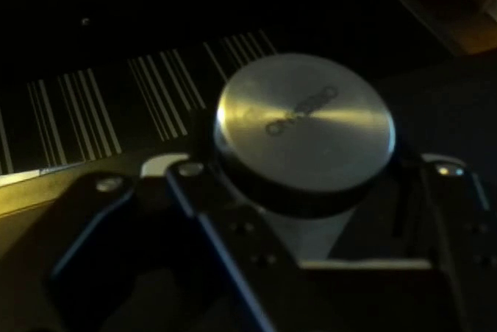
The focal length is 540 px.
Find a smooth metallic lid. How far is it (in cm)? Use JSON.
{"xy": [304, 124], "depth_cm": 13.1}
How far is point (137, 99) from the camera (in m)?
0.499
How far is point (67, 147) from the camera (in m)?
0.462
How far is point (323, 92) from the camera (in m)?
0.138
